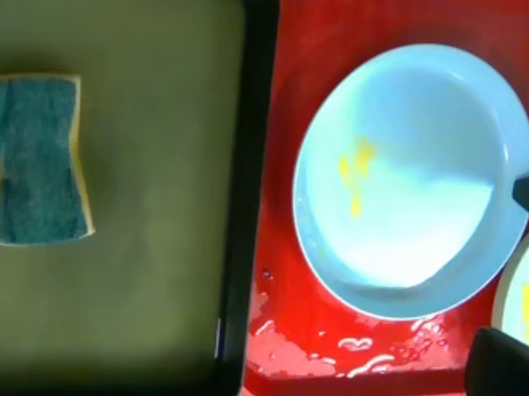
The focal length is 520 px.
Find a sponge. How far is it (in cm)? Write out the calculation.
Location: (29, 103)
Edges: (26, 75), (42, 244)
Span in pixels = √((42 − 26)² + (244 − 75)²) = 170 px
Real span ≈ 9.1 cm
Depth = focal length × real span / span in pixels = 520 × 9.1 / 170 = 27.8 cm
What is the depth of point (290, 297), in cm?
35.8
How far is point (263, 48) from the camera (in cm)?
30.6
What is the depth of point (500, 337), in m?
0.087
